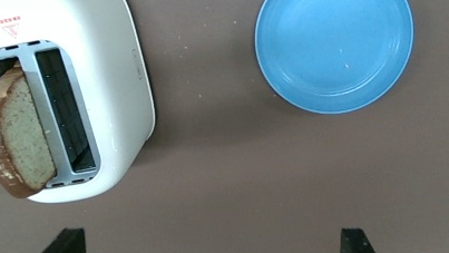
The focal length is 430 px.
Looking across the image horizontally, which side of the blue plate at <333, 27> are the gripper fingers on?
[a] right [b] left
Answer: [b]
To get to the blue plate at <333, 27>, must the toaster move right or left in the picture?
[a] left [b] right
Answer: [b]
which way vertically in the image should the gripper go to move toward the toaster, down or up?
[a] down [b] up
Answer: [b]
To narrow the gap to the blue plate at <333, 27>, which vertical direction should the gripper move in the picture?
[a] up [b] down
Answer: [a]
